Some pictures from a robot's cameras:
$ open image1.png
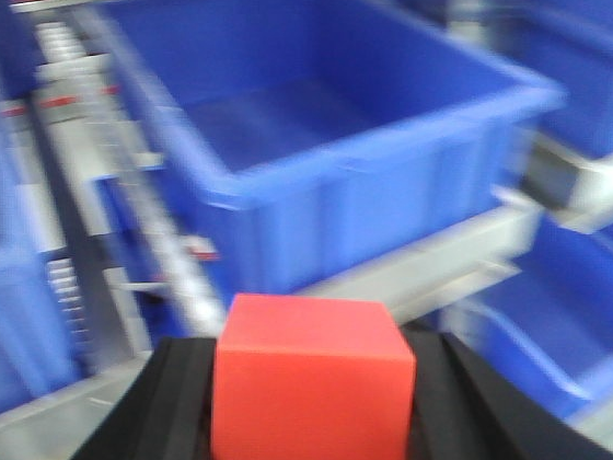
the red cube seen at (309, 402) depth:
93 millimetres
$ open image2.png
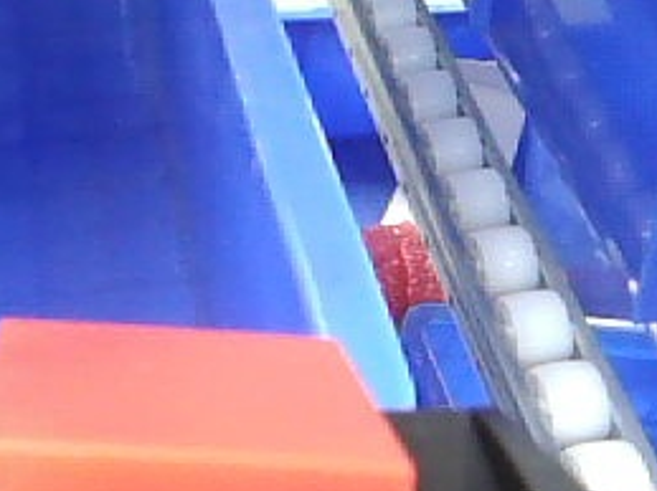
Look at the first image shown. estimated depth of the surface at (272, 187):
413 millimetres
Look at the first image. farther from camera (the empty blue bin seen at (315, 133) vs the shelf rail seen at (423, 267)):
the empty blue bin
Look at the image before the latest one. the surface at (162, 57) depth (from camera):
801 millimetres
